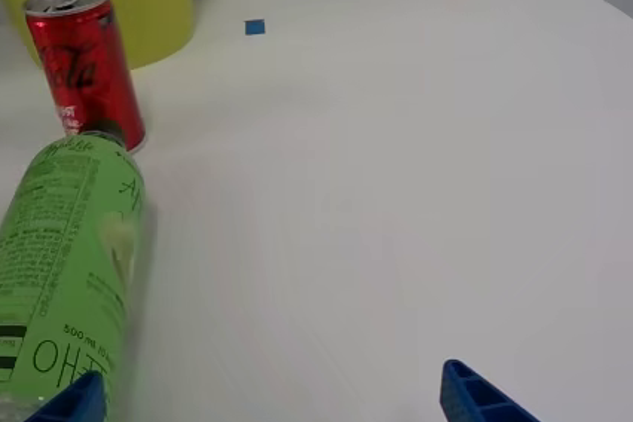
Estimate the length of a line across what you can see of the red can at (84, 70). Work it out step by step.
Real size ≈ 4.8 cm
Edges: (48, 80), (124, 60)
Size in the image = sqrt((124 - 48)^2 + (80 - 60)^2) = 79 px
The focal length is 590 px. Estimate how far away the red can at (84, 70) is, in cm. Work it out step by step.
Distance from the camera = focal length * real size / size in the image = 590 * 4.8 / 79 = 35.8 cm
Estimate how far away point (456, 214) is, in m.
0.32
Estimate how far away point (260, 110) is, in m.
0.43
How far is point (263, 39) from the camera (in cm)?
53.7
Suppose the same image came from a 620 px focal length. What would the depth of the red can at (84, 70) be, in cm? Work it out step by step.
Distance from the camera = focal length * real size / size in the image = 620 * 4.8 / 79 = 37.7 cm
